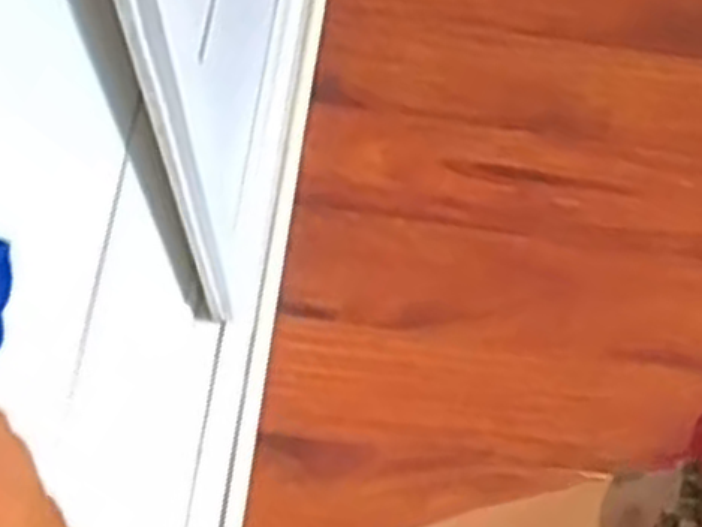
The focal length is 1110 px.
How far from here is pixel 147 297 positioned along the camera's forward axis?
4.017 ft

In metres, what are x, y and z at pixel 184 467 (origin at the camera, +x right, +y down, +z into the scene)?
(-0.180, 0.222, 1.210)

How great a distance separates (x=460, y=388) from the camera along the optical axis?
51.88 inches

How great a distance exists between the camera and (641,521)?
0.368 metres

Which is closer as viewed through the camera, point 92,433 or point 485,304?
point 92,433

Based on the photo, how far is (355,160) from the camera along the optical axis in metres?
1.437

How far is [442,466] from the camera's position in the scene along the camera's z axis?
1.261 meters

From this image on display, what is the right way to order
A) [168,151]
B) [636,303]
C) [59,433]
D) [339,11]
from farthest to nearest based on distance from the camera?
[339,11], [636,303], [59,433], [168,151]

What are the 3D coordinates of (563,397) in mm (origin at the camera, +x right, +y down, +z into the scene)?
(254, 160, 1314)

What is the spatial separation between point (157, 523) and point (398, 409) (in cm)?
30.5

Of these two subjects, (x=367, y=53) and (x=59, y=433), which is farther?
(x=367, y=53)

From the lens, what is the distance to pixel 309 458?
4.196ft

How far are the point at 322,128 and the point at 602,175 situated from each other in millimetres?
368

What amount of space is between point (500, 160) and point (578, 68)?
0.561ft

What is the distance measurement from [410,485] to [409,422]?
86 mm

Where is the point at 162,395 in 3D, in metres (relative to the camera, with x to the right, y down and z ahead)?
(-0.206, 0.146, 1.225)

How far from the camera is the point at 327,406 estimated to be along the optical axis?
1307 mm

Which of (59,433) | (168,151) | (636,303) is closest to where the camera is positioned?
(168,151)

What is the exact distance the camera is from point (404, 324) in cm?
135.7

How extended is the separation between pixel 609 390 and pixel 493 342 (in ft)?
0.494

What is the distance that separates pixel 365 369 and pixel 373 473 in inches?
5.19

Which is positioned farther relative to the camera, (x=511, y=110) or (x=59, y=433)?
(x=511, y=110)

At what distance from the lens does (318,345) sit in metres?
1.343
